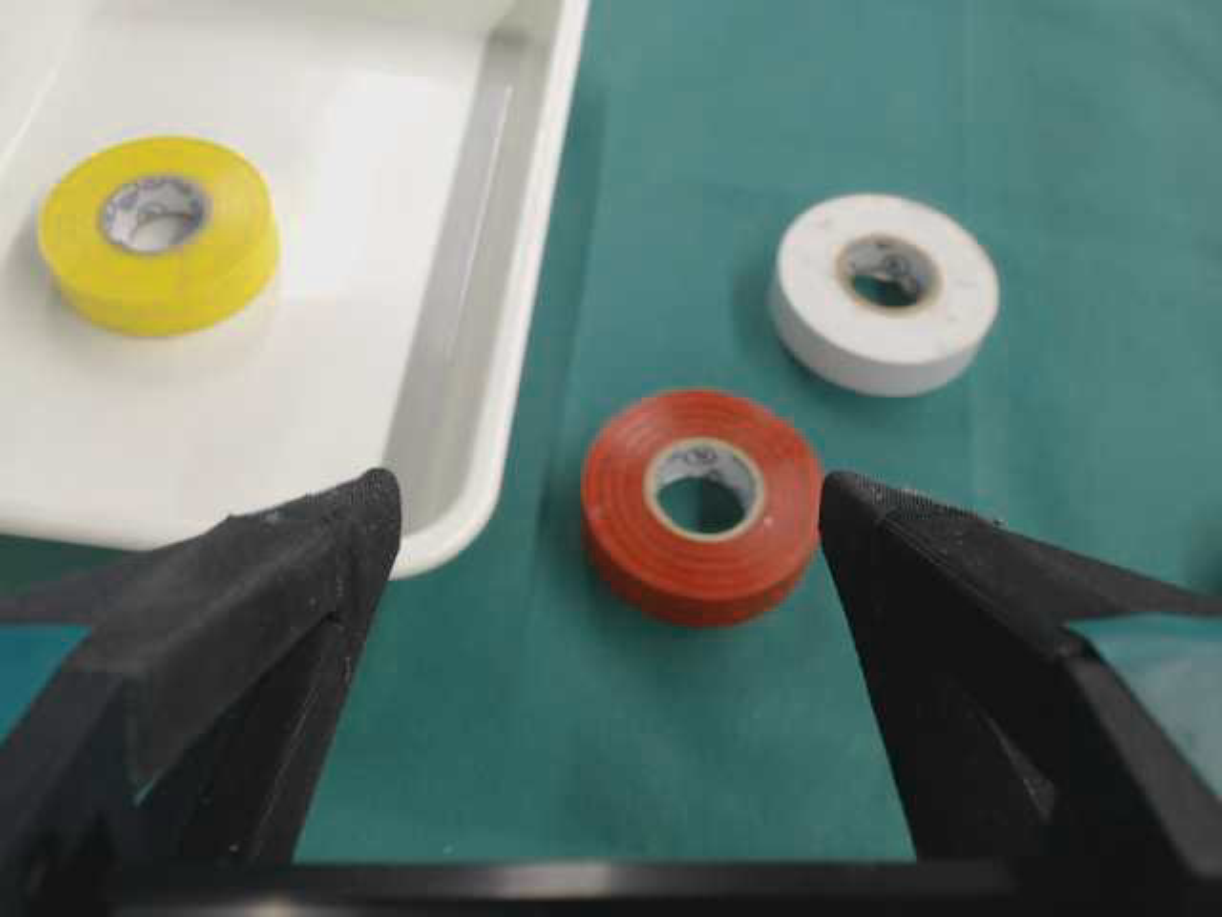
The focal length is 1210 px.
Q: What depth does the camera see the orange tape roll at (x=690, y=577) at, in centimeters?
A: 34.5 centimetres
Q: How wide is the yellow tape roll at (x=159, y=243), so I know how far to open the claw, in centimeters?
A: 7.2 centimetres
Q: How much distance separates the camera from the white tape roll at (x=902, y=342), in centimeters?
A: 39.9 centimetres
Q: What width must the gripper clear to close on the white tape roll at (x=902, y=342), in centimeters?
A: 7.4 centimetres
